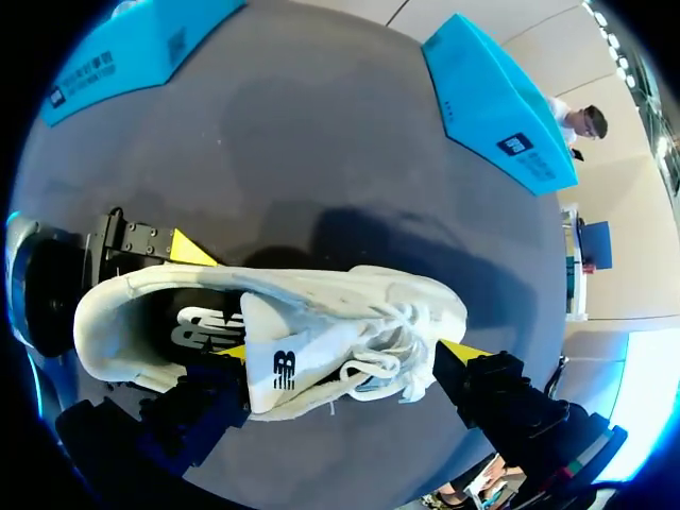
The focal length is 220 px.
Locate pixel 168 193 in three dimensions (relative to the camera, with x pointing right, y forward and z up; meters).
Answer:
(-0.170, 0.144, 0.061)

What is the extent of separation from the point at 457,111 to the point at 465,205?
0.498 ft

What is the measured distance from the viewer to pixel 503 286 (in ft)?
1.025

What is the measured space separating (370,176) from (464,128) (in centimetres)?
18.5

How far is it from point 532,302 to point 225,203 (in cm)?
55.3

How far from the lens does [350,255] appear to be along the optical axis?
8.28 inches

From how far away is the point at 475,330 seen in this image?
276 mm

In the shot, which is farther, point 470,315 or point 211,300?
point 470,315

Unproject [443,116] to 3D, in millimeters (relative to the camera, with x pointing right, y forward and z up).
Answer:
(143, 288, 235)

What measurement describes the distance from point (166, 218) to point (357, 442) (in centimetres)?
30.3

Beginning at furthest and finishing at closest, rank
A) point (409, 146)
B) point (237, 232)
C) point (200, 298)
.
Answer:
point (409, 146) → point (237, 232) → point (200, 298)

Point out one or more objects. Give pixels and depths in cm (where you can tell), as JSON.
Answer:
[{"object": "insole", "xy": [197, 324], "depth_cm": 11.9}, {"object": "tongue", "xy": [278, 367]}]

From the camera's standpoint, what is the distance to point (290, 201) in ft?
0.628

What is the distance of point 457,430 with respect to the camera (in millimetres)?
257

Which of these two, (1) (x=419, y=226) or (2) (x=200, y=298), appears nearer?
(2) (x=200, y=298)

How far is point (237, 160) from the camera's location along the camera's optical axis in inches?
6.80

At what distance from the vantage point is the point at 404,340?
12.8 centimetres

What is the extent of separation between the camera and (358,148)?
0.733 ft
